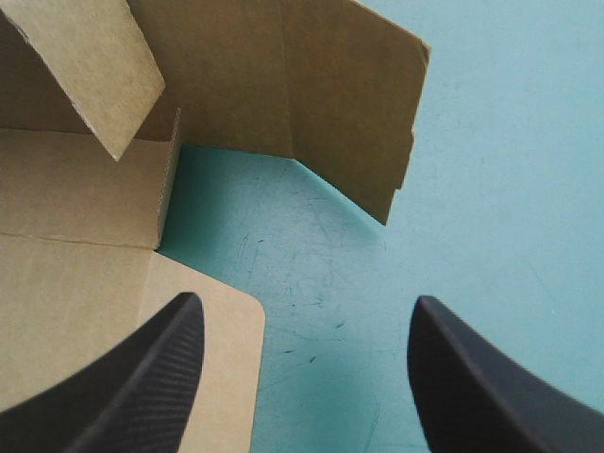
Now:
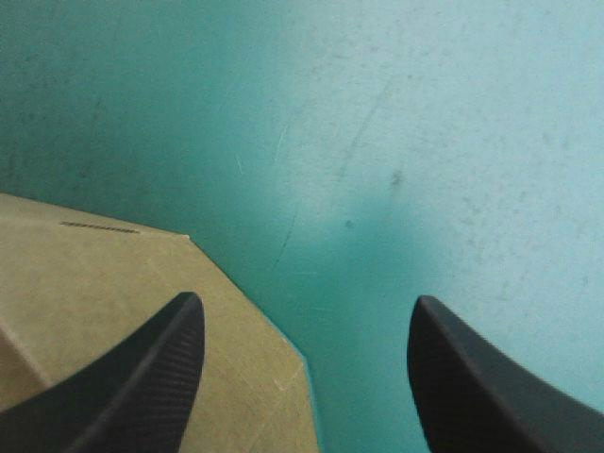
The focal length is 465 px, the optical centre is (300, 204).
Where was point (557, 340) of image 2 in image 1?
[473, 198]
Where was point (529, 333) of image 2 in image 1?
[455, 197]
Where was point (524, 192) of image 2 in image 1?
[437, 115]
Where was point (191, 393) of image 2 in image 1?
on the gripper
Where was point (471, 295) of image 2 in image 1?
[415, 178]
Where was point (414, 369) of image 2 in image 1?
on the gripper
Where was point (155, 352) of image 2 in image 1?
on the gripper
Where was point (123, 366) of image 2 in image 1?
on the gripper
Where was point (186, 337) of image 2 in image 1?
on the gripper
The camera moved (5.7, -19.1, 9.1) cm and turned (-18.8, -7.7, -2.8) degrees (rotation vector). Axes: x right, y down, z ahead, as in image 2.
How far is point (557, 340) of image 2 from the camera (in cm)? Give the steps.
In image 1: (473, 198)
Lens distortion: small
Corrected for the turn = (473, 198) rotated by (18.8, 7.7, 2.8) degrees = (566, 45)
Shift in y = 45 − 340 = -295 px
Pixels from centre = 45 − 204 = -159 px
Depth = (focal length × move down − pixels from centre × move ahead) / shift = (465 × (-19.1) − (-159) × 9.1) / (-295) = (-8881.5 − (-1446.9)) / (-295) = -7434.6 / (-295) = 25.2 cm
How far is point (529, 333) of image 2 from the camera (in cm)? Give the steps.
In image 1: (455, 197)
Lens distortion: small
Corrected for the turn = (455, 197) rotated by (18.8, 7.7, 2.8) degrees = (545, 43)
Shift in y = 43 − 333 = -290 px
Pixels from centre = 43 − 204 = -161 px
Depth = (focal length × move down − pixels from centre × move ahead) / shift = (465 × (-19.1) − (-161) × 9.1) / (-290) = (-8881.5 − (-1465.1)) / (-290) = -7416.4 / (-290) = 25.6 cm
